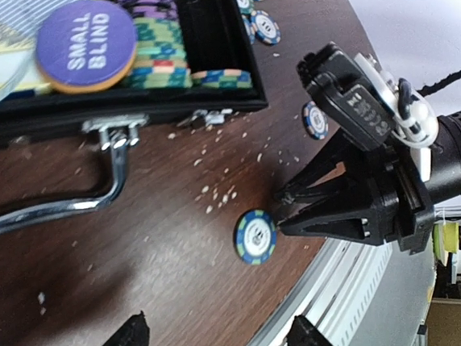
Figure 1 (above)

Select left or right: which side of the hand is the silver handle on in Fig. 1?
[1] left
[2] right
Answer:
[1] left
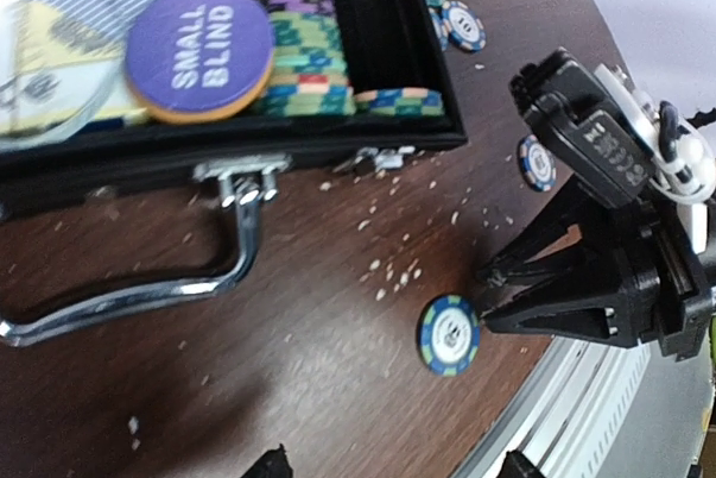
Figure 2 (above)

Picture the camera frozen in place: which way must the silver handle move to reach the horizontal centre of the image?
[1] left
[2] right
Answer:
[2] right
